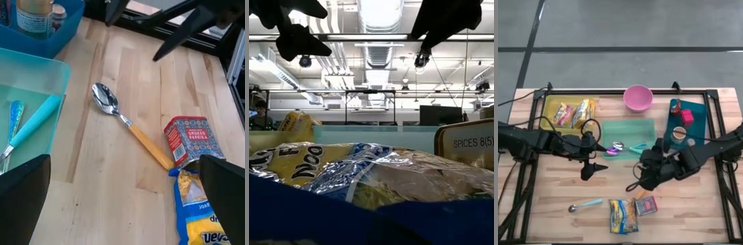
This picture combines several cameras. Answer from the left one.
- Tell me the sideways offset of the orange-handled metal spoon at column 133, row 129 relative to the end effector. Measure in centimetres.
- 3.2 centimetres right to line up with the orange-handled metal spoon at column 133, row 129.
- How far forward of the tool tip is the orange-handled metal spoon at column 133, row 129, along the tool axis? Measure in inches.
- The orange-handled metal spoon at column 133, row 129: 9.6 inches.
